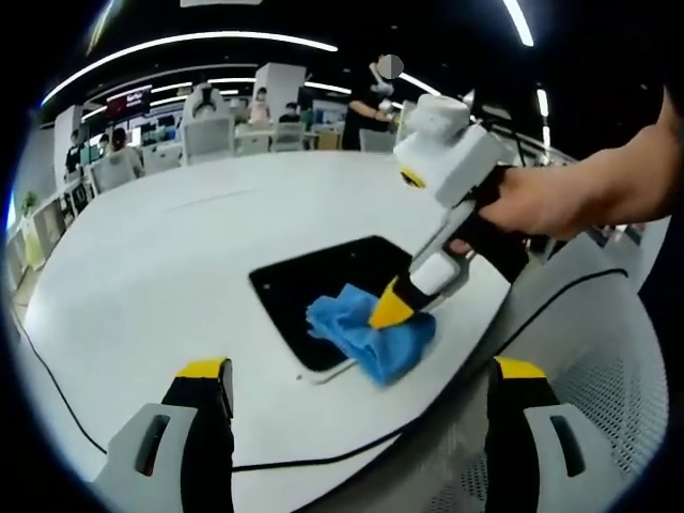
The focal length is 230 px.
- Tell me how far into the scene the spot at (339, 394) sits, measured from the camera.
A) 6.4 inches
B) 2.3 inches
C) 10.6 inches
D) 3.8 inches
- A
- Looking at this photo, what's the depth of the blue cleaning cloth at (363, 333)?
A) 1.6 inches
B) 4.5 inches
C) 2.7 inches
D) 7.6 inches
- D
- Depth of the white table at (160, 267) from the viewer?
A) 38.9 inches
B) 24.2 inches
C) 9.4 inches
D) 15.1 inches
- C
